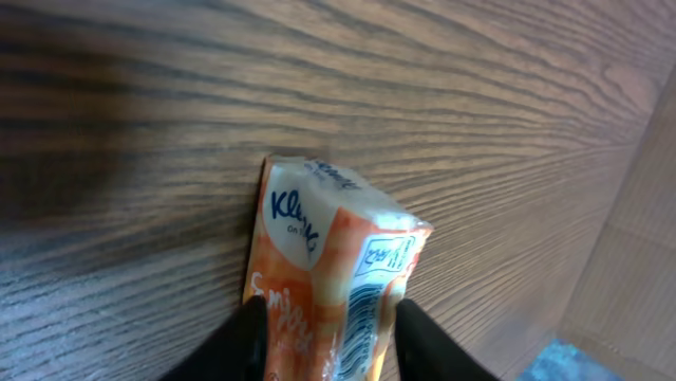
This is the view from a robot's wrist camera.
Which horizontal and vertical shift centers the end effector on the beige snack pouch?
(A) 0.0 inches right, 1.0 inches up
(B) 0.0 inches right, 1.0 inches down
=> (A) 0.0 inches right, 1.0 inches up
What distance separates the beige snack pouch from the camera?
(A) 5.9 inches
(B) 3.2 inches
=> (B) 3.2 inches
